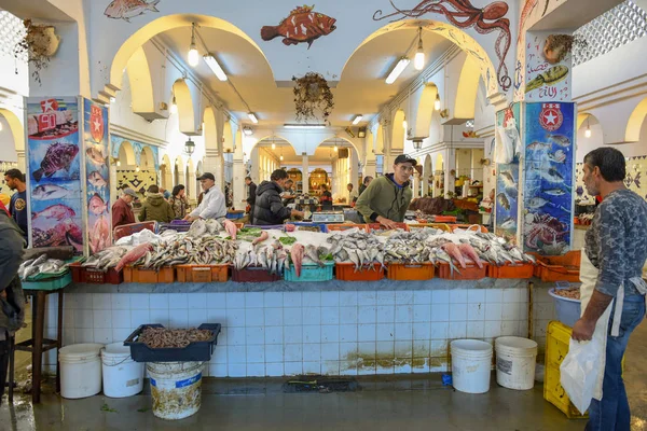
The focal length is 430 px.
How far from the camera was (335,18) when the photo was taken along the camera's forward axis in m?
5.08

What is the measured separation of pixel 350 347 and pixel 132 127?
9737 mm

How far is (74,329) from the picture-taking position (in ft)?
15.0

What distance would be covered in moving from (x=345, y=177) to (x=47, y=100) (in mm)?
29829

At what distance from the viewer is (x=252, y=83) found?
13.3 metres

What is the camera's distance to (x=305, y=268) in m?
4.37

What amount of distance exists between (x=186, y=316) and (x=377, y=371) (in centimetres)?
213

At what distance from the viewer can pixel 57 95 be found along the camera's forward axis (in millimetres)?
4703

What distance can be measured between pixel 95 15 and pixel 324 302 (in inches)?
163

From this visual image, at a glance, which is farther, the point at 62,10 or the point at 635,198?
the point at 62,10

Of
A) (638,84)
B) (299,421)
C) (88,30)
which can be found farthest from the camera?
(638,84)

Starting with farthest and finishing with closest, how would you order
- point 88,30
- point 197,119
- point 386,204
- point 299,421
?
point 197,119 → point 386,204 → point 88,30 → point 299,421

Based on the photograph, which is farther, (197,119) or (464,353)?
(197,119)

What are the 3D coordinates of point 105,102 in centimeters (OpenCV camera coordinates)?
(-262, -135, 516)

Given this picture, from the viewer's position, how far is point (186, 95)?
11.9 m

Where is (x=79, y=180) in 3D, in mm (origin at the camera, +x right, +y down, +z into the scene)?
(-2682, -385, 4734)

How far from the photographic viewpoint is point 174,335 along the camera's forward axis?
404 cm

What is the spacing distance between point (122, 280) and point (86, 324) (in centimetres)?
68

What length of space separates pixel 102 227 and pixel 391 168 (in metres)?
11.9

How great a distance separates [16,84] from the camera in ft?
30.0

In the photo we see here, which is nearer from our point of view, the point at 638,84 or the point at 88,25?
the point at 88,25

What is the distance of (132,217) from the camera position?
8.27 m

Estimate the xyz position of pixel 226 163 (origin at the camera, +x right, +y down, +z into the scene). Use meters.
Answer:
(-4.77, -2.59, 21.33)
